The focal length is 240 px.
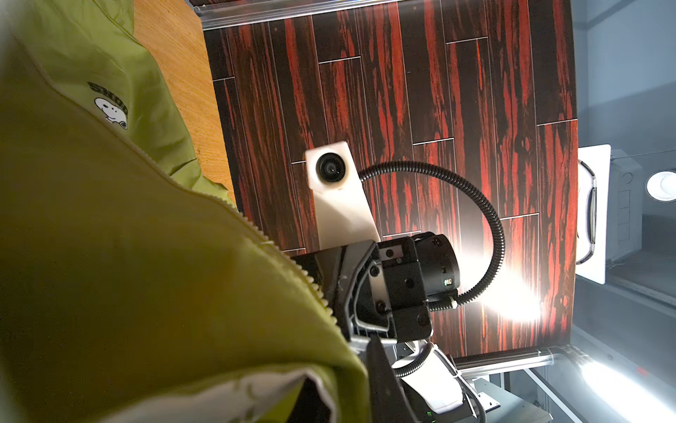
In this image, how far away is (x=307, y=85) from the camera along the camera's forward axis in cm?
62.2

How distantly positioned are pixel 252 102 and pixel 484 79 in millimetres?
615

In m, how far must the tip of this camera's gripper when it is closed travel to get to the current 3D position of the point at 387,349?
0.07

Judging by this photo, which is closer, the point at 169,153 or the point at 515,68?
the point at 169,153

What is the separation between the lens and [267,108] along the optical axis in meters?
0.63

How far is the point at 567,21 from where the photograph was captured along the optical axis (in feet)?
2.02

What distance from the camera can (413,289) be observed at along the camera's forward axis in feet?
0.57

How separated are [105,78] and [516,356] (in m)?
1.09

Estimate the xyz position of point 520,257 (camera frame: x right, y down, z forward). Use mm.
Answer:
(507, 115, 704)

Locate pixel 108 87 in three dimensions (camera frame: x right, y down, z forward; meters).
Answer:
(-0.273, -0.136, 0.269)

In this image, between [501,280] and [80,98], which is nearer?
[80,98]

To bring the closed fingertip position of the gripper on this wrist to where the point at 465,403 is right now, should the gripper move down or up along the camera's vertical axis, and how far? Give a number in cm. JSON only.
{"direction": "down", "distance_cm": 24.2}

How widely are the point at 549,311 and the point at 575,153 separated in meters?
0.45

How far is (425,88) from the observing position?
63.1 centimetres

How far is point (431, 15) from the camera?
609 mm

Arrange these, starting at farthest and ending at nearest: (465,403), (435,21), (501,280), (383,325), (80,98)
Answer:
(501,280) > (435,21) > (465,403) > (80,98) > (383,325)

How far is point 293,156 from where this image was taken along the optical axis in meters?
0.65

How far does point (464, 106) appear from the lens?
2.091ft

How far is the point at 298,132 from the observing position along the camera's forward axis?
2.090 ft

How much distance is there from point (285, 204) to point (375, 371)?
0.62 meters

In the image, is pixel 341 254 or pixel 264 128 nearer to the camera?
pixel 341 254

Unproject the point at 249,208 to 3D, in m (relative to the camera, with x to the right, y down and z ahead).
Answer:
(-0.279, -0.019, 0.662)

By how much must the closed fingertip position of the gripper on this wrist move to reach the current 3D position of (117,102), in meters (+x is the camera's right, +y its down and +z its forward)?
(-0.268, -0.174, 0.180)

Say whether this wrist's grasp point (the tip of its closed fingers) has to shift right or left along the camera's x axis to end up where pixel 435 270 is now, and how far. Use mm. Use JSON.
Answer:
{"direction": "right", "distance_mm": 82}

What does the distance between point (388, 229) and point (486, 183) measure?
0.979 ft

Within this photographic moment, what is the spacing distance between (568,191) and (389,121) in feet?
1.79

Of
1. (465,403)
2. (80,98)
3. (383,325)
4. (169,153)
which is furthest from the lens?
(465,403)
